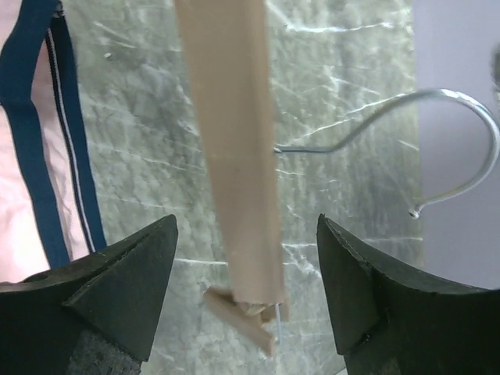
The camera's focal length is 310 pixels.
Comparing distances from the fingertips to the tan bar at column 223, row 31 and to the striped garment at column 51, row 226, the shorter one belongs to the tan bar.
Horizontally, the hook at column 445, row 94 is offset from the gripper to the right.
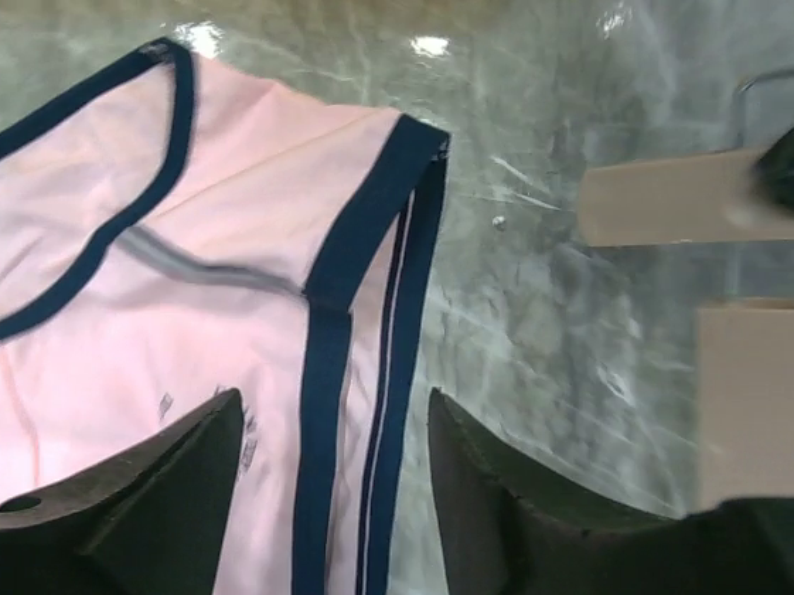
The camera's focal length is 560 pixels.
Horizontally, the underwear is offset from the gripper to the left.
